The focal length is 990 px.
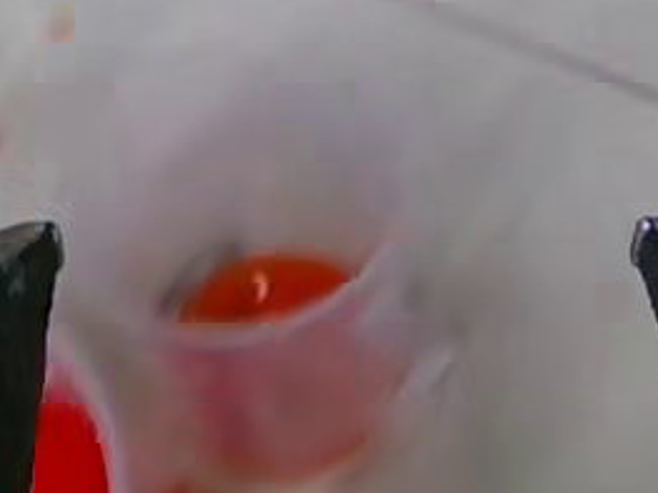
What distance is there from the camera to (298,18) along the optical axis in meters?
0.369

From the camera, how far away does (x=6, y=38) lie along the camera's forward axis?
1.244ft

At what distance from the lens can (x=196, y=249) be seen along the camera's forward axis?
12.18 inches

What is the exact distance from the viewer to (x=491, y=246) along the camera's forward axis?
0.981 feet

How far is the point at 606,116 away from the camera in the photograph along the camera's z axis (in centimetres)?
32.6

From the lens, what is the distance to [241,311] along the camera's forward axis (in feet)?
0.919

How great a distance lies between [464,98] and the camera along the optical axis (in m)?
0.337

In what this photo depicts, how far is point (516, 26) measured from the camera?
0.355 meters

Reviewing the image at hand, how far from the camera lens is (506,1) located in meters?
0.363
